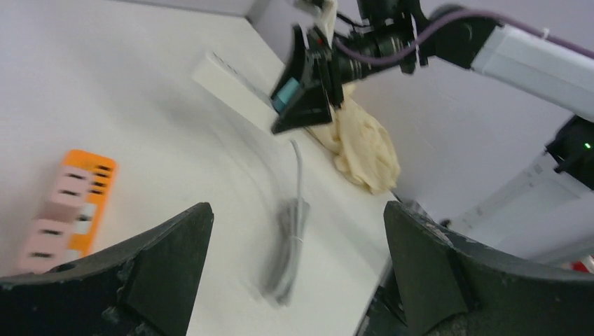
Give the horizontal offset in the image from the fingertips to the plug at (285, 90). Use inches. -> 0.7 inches to the left.
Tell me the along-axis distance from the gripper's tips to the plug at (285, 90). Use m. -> 0.244 metres.
